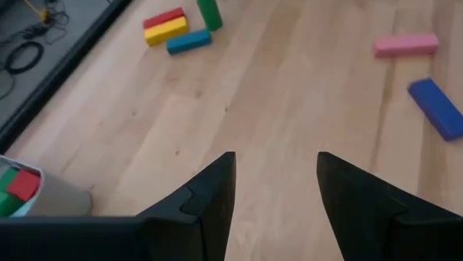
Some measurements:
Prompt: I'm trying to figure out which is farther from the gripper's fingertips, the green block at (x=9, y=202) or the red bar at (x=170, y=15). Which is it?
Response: red bar

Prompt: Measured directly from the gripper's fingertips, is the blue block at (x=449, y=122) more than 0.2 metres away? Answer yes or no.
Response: Yes

